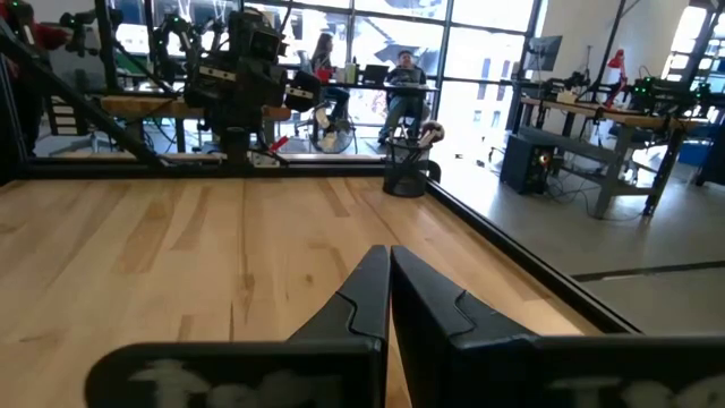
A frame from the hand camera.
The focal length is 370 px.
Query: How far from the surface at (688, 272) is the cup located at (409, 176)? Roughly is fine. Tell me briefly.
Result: 2.5 m or so.
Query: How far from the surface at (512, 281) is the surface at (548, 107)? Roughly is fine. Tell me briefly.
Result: 3.5 m or so.
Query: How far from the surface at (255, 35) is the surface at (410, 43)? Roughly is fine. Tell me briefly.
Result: 4.5 m or so.
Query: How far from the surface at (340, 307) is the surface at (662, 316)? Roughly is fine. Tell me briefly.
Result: 2.3 m or so.
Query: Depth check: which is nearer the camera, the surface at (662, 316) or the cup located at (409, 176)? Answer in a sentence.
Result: It's the cup located at (409, 176).
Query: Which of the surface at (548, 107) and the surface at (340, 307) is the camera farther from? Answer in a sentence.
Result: The surface at (548, 107) is more distant.
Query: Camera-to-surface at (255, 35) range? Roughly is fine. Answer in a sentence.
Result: That's 0.5 m.
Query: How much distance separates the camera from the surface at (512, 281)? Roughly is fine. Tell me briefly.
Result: Roughly 0.4 m from the viewpoint.
